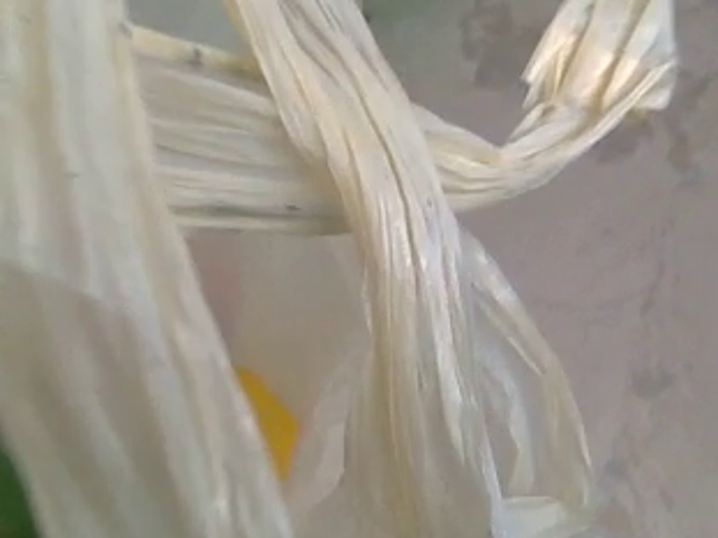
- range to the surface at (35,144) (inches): 3.5
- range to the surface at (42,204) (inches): 3.4
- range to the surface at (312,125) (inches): 3.9
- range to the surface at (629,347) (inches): 18.5
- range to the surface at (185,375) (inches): 3.3
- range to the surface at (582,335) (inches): 18.5
